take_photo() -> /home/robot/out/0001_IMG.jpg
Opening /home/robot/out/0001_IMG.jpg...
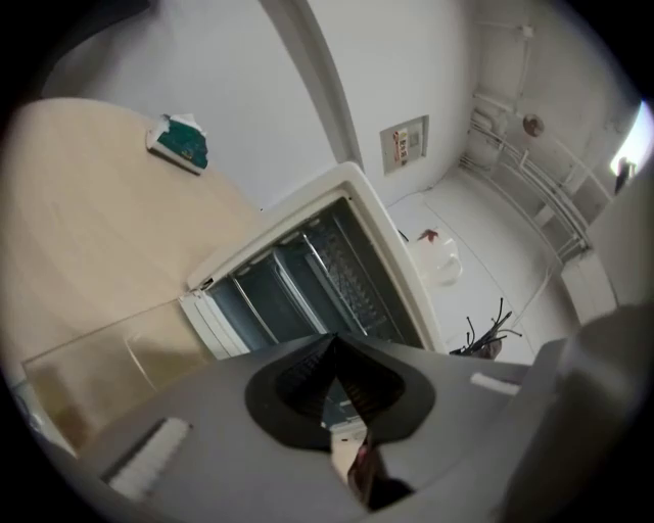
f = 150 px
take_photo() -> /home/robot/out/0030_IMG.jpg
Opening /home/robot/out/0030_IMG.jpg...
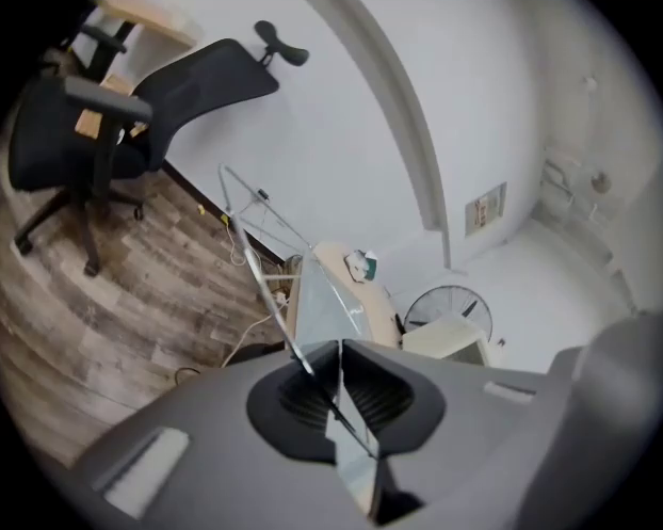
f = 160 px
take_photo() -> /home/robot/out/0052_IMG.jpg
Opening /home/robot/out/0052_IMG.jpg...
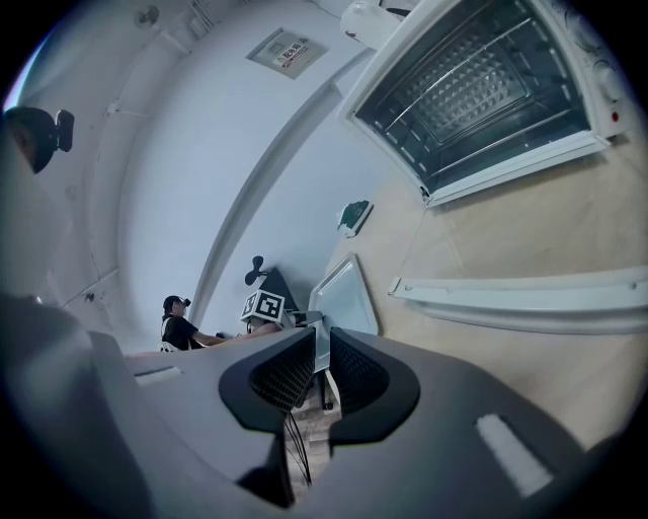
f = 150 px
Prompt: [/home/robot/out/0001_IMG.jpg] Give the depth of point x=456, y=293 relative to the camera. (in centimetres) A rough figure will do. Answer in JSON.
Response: {"estimate_cm": 116}

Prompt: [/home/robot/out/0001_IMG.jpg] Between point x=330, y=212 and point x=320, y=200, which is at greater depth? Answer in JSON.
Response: {"estimate": "point x=330, y=212"}

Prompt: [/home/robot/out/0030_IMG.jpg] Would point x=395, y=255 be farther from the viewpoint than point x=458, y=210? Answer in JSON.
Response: {"estimate": true}

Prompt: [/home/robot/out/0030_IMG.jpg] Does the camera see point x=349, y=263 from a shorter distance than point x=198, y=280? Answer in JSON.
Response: {"estimate": true}

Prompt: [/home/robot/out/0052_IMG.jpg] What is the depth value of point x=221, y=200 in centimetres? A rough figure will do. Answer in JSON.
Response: {"estimate_cm": 106}

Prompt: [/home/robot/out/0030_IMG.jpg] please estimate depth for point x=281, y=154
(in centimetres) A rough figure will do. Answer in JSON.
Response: {"estimate_cm": 80}

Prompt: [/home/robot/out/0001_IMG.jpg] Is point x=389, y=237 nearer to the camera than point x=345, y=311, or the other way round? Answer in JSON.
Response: {"estimate": "point x=389, y=237"}

